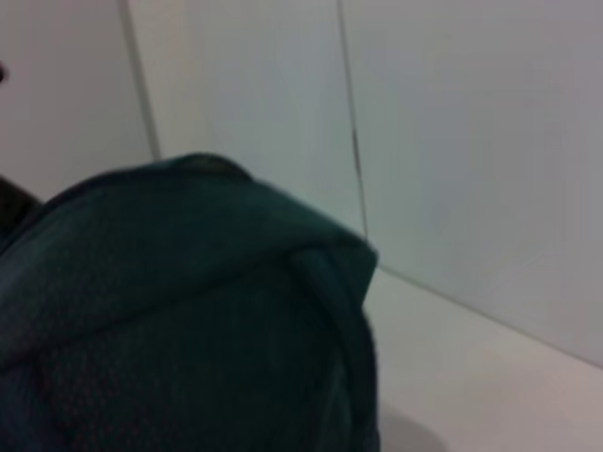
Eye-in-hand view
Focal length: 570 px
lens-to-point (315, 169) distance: 66.5cm
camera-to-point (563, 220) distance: 38.2cm
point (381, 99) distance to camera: 50.9cm
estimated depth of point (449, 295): 52.9cm
